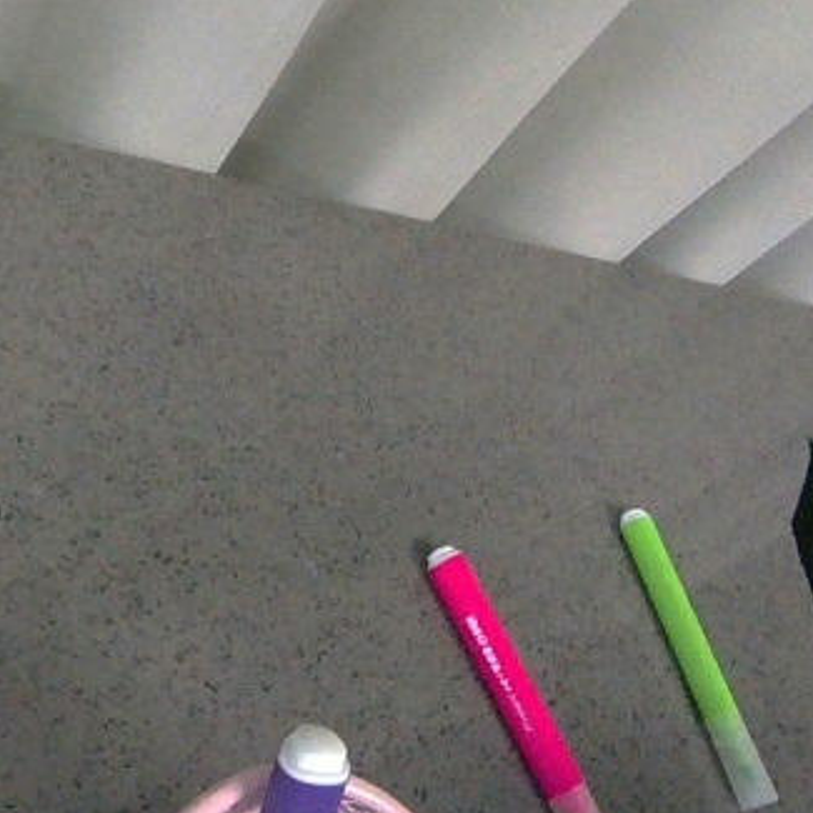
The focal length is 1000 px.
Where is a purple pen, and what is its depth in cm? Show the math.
Pixel: (306, 789)
Edges: (269, 786), (336, 808)
Size in pixels = √((336 − 269)² + (808 − 786)²) = 71 px
True size ≈ 1.4 cm
Distance = focal length × true size / size in pixels = 1000 × 1.4 / 71 = 19.7 cm
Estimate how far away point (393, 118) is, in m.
0.520
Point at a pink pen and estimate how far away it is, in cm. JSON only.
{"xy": [479, 626], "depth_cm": 38.4}
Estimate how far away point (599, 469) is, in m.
0.505
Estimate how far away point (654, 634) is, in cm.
44.9
